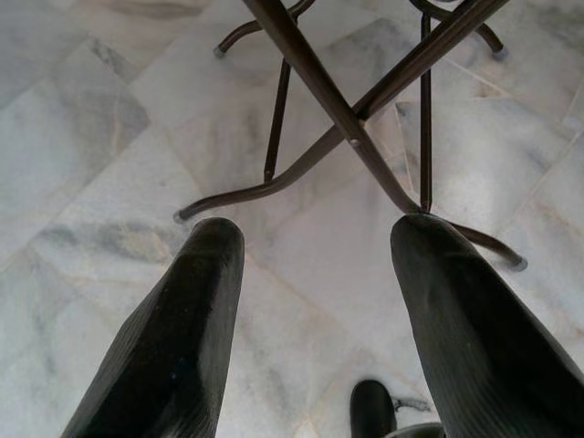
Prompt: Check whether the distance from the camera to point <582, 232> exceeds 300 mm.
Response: yes

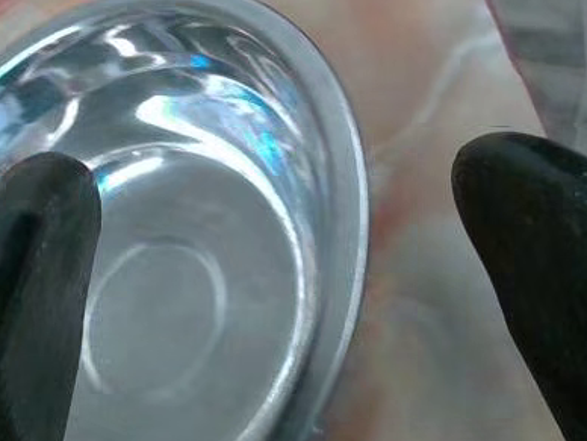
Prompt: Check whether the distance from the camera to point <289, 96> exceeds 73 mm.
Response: yes

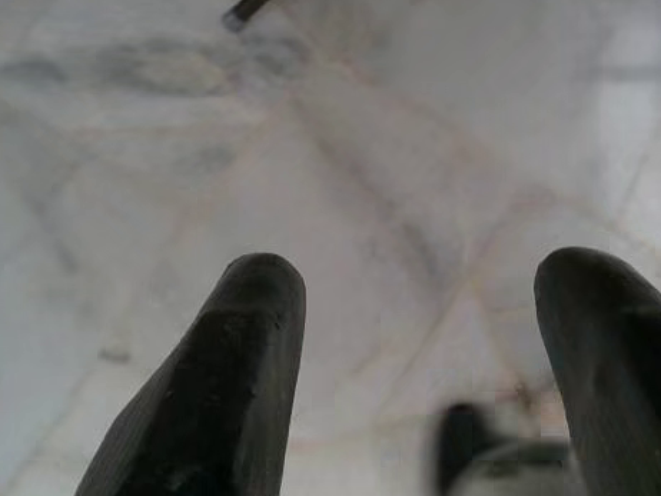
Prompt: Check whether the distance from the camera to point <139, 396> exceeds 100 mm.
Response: no

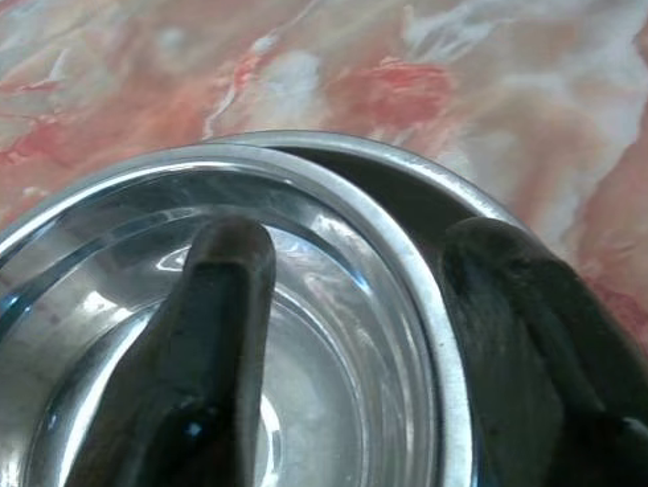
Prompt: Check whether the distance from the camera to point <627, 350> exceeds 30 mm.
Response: yes

